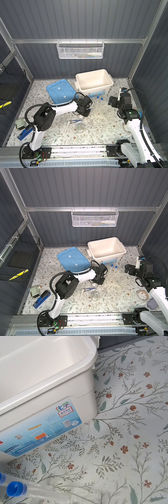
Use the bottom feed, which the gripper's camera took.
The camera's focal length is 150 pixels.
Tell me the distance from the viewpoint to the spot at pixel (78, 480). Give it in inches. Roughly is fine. 12 in
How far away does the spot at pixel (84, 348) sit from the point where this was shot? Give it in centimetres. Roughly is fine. 26 cm
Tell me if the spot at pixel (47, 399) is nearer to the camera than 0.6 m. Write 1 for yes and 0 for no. 1
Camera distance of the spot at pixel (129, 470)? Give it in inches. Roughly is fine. 11 in
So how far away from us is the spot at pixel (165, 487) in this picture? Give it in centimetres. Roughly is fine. 26 cm
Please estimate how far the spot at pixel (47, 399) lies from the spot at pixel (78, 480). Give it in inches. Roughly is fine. 7 in
